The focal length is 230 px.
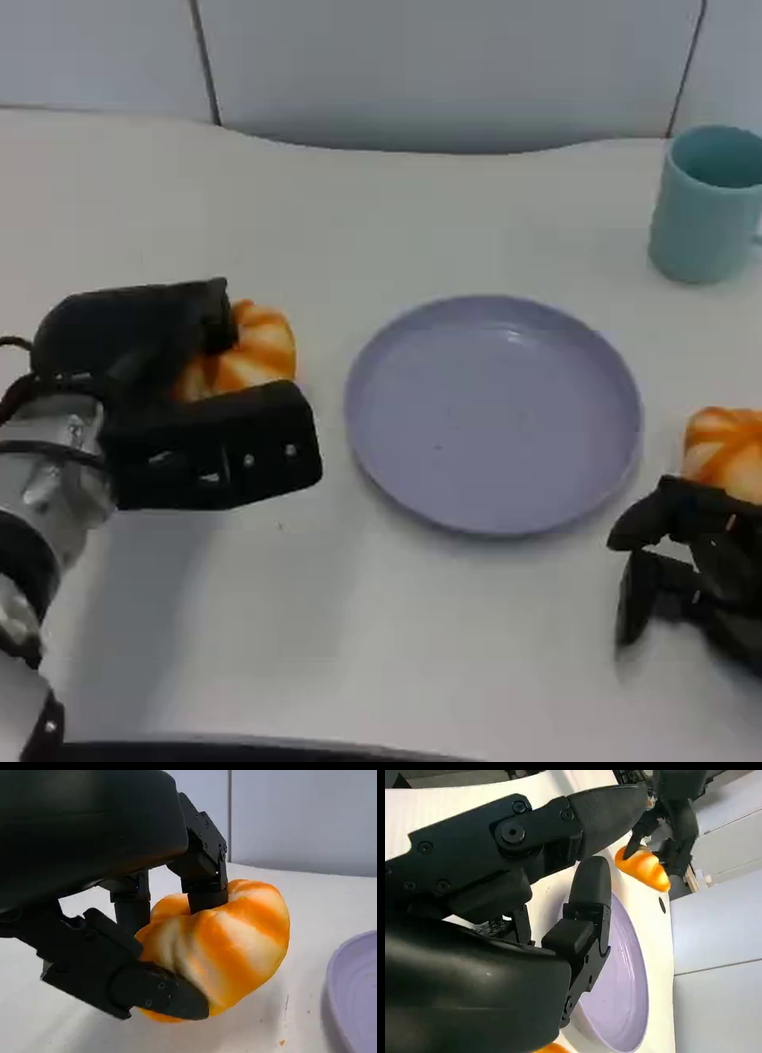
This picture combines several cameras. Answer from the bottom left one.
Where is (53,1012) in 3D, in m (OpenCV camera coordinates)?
(-0.113, 0.082, 0.188)

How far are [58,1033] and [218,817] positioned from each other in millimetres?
421

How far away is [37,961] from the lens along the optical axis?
246 mm

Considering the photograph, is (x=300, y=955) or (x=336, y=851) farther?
(x=336, y=851)

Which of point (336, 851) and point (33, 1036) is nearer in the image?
point (33, 1036)

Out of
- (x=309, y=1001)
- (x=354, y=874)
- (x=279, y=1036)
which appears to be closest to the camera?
(x=279, y=1036)

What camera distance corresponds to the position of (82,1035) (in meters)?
0.169

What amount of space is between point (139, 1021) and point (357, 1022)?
15.9 centimetres

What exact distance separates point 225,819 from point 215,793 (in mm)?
49

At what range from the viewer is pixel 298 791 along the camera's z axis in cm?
36.8

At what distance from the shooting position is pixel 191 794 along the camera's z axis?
0.452 m

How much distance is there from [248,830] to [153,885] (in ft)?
0.679

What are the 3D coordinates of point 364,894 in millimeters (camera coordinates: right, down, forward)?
(242, -25, 322)

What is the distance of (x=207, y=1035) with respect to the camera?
0.538 ft

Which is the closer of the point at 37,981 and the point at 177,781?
the point at 37,981

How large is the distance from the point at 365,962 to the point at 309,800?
11.24 inches

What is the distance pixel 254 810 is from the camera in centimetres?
41.4

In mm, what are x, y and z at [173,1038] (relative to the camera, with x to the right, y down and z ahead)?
(-12, 90, 163)

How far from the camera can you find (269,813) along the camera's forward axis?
40.5cm

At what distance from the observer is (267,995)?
0.192 m

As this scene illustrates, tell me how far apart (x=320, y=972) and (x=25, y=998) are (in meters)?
0.265

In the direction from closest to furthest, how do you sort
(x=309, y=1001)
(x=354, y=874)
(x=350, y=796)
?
1. (x=309, y=1001)
2. (x=350, y=796)
3. (x=354, y=874)

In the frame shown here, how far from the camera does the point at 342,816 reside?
36.2 cm
